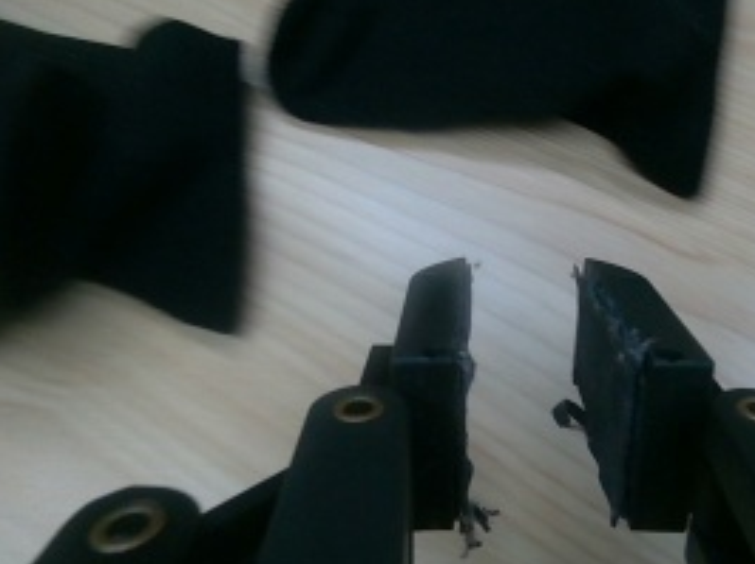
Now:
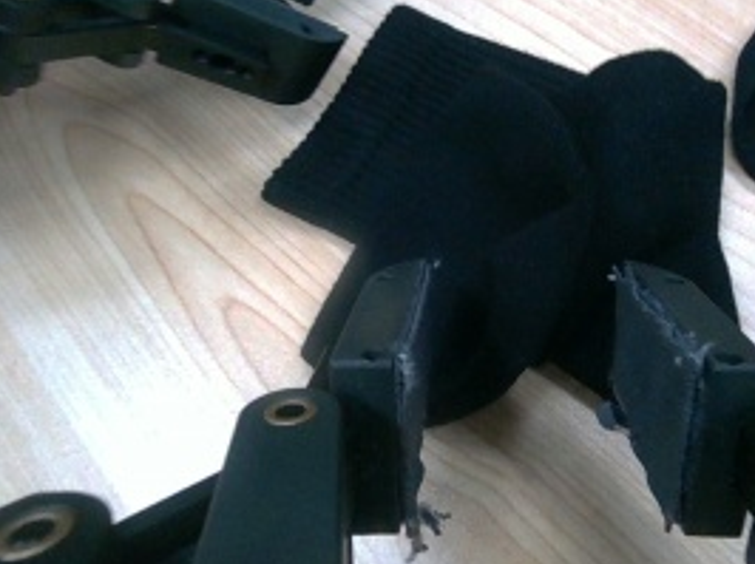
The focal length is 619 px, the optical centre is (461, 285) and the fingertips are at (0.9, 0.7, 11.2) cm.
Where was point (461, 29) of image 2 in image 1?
[54, 33]
